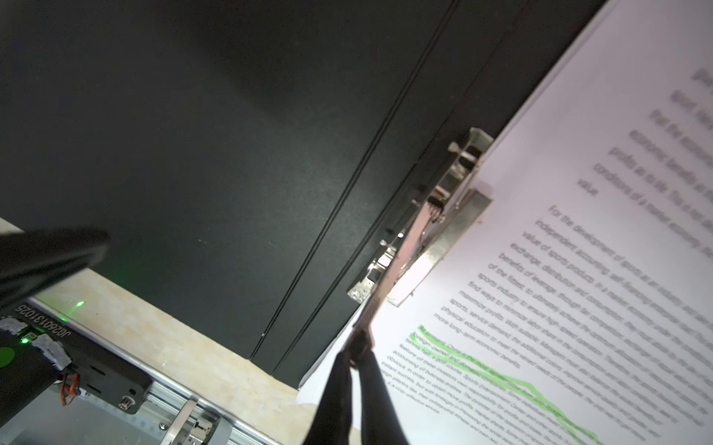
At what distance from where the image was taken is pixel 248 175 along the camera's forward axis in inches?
4.81

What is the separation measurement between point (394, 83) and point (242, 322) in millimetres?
166

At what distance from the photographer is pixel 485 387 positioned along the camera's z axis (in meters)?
0.151

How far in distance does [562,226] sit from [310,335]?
14.7 centimetres

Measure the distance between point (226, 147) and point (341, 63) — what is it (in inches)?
2.53

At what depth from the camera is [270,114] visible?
108 mm

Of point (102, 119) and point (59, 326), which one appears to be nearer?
point (102, 119)

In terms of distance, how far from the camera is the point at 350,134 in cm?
10.5

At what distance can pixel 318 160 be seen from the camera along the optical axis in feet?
0.368

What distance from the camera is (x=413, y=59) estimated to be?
0.090 m

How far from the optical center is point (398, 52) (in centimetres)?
9.0

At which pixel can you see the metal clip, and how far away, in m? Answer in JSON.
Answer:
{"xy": [435, 238], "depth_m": 0.113}

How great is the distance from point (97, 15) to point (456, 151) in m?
0.155

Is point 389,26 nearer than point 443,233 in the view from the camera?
Yes

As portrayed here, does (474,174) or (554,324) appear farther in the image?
(554,324)

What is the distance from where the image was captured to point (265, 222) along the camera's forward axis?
0.434ft

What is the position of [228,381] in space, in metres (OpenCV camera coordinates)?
(-0.107, 0.126, 0.212)

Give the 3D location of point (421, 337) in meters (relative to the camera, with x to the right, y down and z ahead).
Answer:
(0.038, 0.062, 0.143)
